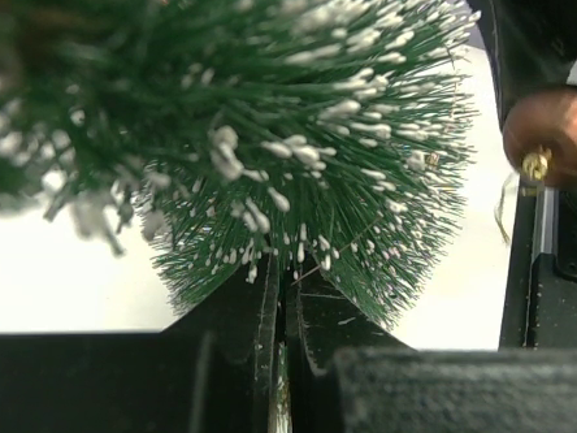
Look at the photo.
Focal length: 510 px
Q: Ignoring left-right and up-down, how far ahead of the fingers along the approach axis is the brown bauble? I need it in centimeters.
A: 6.9 cm
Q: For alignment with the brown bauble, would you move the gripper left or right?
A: right
